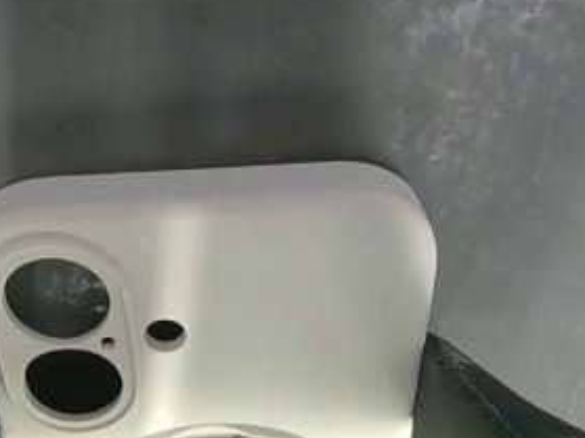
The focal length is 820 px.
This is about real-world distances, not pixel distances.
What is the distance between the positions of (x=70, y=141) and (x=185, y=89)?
0.019 metres

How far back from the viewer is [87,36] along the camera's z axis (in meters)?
0.114

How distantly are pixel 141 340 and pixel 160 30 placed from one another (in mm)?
48

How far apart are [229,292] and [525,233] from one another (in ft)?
0.174

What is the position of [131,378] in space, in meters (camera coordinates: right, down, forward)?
(-0.027, 0.026, 0.133)

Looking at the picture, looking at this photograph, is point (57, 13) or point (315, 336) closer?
point (57, 13)

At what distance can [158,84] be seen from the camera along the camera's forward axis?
11.9 cm

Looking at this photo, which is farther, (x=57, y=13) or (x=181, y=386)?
(x=181, y=386)

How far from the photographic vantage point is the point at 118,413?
137 millimetres

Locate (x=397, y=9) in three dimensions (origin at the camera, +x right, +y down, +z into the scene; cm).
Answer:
(1.4, -2.9, 11.8)

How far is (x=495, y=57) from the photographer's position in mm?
125

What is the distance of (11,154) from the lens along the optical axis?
0.400ft

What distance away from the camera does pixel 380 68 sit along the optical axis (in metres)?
0.123

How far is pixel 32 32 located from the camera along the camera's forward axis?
0.112 meters

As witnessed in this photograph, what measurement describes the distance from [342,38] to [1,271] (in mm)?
61

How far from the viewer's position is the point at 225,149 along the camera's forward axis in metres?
0.127

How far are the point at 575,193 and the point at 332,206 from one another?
0.045 meters

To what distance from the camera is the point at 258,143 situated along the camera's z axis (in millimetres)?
127

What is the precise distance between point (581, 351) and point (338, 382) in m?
0.053

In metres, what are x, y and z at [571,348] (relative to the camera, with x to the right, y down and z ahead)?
(0.053, 0.025, 0.162)
